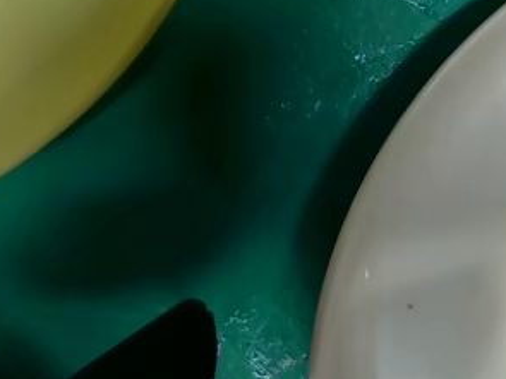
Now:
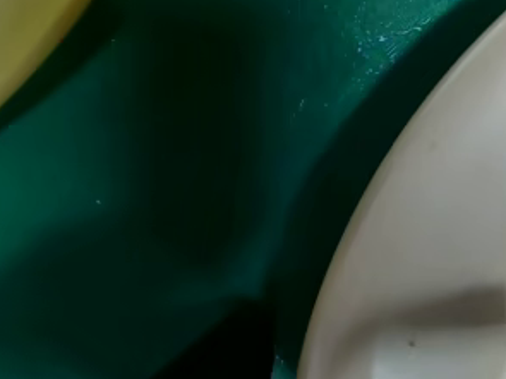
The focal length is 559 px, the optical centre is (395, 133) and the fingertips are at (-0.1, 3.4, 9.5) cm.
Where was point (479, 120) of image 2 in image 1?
[466, 116]
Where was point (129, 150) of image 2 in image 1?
[177, 144]
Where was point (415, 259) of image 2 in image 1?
[411, 233]
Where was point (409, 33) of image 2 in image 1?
[404, 46]
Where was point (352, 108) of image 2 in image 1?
[358, 109]
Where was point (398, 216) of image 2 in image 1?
[398, 195]
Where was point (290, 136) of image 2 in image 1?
[307, 133]
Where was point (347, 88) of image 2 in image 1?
[353, 92]
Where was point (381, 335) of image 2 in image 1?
[382, 299]
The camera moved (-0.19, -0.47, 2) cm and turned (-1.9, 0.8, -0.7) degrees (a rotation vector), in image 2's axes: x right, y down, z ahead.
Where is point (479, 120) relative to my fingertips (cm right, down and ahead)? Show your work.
In image 1: (466, 116)
Lens distortion: small
Corrected for the turn = (466, 116) rotated by (1.9, -0.8, 0.7) degrees = (459, 98)
Shift in y = 98 - 120 = -22 px
Pixels from centre = 98 - 133 = -35 px
Depth = (focal length * move down - pixels from centre * move ahead) / shift = (559 * (-0.47) - (-35) * 2) / (-22) = (-262.73 - (-70)) / (-22) = -192.73 / (-22) = 8.8 cm
Right of the camera = (x - centre x) * depth / focal length = (479 - 395) * 8.8 / 559 = 1.3 cm
Down from the camera = (y - centre y) * depth / focal length = (120 - 133) * 8.8 / 559 = -0.2 cm
Offset = (right, down, depth) - fingertips = (1.3, -0.2, 8.8) - (-0.1, 3.4, 9.5) = (1.4, -3.6, -0.7) cm
Would closing now pinch that exact spot? no
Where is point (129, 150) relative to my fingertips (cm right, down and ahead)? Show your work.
In image 1: (177, 144)
Lens distortion: small
Corrected for the turn = (177, 144) rotated by (1.9, -0.8, 0.7) degrees = (168, 123)
Shift in x = 168 - 129 = 39 px
Pixels from centre = 168 - 395 = -227 px
Depth = (focal length * move right - pixels from centre * move ahead) / shift = (559 * (-0.19) - (-227) * 2) / 39 = (-106.21 - (-454)) / 39 = 347.79 / 39 = 8.9 cm
Right of the camera = (x - centre x) * depth / focal length = (129 - 395) * 8.9 / 559 = -4.2 cm
Down from the camera = (y - centre y) * depth / focal length = (150 - 133) * 8.9 / 559 = 0.3 cm
Offset = (right, down, depth) - fingertips = (-4.2, 0.3, 8.9) - (-0.1, 3.4, 9.5) = (-4.1, -3.1, -0.6) cm
Would closing now pinch that exact spot? no
